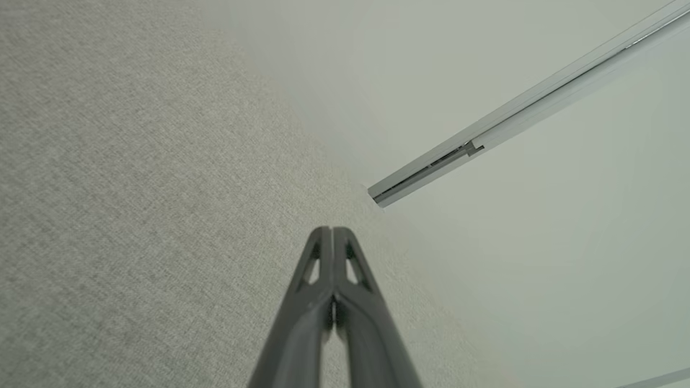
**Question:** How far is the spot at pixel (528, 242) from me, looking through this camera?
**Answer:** 88.1 centimeters

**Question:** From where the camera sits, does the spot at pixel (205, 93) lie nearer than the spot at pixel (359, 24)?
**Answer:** yep

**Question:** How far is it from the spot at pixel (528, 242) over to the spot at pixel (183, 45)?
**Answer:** 86.7 centimeters

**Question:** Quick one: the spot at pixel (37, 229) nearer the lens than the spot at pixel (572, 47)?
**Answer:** yep

